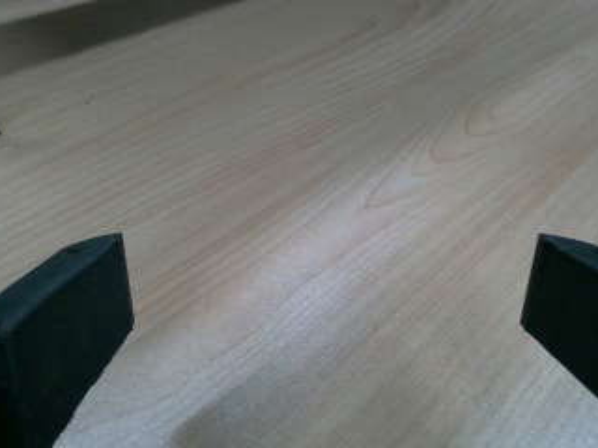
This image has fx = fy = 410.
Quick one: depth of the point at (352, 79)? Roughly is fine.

18 centimeters.

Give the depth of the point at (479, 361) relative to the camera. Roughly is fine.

10 centimeters.

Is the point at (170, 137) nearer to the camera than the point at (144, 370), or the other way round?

The point at (144, 370).

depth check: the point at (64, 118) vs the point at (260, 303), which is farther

The point at (64, 118).

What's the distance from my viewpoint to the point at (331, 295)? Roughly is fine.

11 centimeters.

